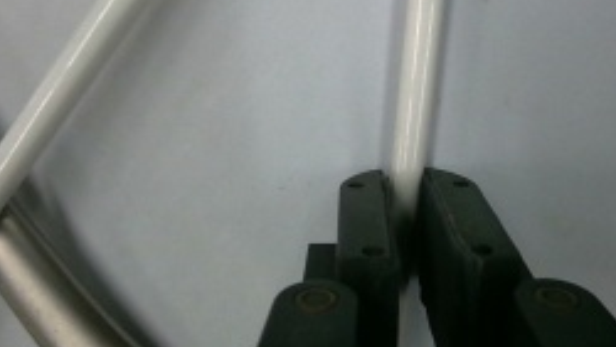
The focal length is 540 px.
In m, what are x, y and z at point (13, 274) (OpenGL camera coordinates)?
(-0.061, -0.021, -0.117)

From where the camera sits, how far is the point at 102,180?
0.383 feet

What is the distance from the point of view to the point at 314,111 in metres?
0.108

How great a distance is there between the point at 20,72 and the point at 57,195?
0.026 m

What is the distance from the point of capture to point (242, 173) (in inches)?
4.41

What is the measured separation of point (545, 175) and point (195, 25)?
0.076 metres

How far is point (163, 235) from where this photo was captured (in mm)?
117

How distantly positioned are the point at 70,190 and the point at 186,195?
2.5cm

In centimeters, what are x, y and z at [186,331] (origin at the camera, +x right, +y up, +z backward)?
(-2.6, -3.4, -11.9)

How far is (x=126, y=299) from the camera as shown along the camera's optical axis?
0.393ft

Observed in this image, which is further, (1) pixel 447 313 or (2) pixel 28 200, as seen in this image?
(2) pixel 28 200

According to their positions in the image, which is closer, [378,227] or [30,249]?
[378,227]

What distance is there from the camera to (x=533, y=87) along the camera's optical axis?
10.1 centimetres

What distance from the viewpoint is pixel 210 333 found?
0.388 feet

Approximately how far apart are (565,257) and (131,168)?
91 millimetres

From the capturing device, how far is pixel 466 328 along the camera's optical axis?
7.1 centimetres

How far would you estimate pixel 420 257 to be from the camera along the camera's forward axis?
93 millimetres

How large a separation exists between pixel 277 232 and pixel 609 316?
2.65 inches

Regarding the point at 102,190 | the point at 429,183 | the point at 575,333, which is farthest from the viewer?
the point at 102,190

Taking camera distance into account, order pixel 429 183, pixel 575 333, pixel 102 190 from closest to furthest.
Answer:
pixel 575 333 → pixel 429 183 → pixel 102 190

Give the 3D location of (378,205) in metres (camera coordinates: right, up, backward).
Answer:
(0.011, -0.005, -0.084)

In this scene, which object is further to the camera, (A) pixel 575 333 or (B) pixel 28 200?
(B) pixel 28 200

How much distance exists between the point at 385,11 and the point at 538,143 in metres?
0.040
